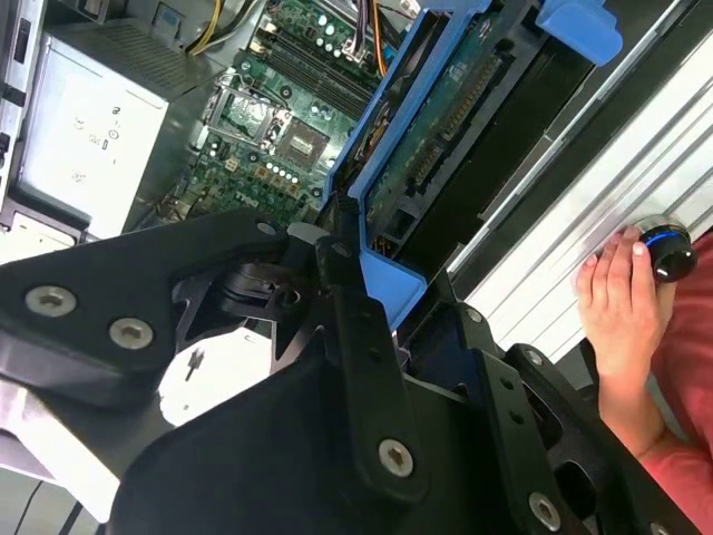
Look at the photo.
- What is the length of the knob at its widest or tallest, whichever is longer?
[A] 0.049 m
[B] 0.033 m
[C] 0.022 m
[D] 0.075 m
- [D]
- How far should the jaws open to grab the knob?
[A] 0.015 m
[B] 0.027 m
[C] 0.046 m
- [C]
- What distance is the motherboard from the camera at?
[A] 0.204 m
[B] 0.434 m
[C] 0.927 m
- [B]
